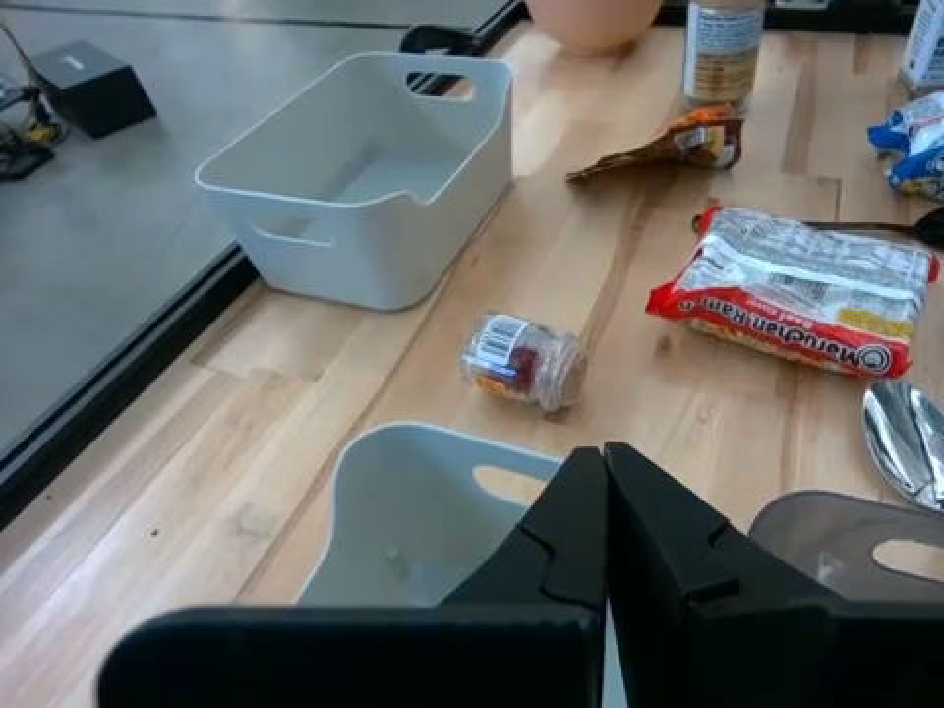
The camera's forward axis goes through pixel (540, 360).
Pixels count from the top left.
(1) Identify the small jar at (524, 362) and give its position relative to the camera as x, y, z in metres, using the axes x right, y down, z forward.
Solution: [-0.008, 0.001, 0.311]
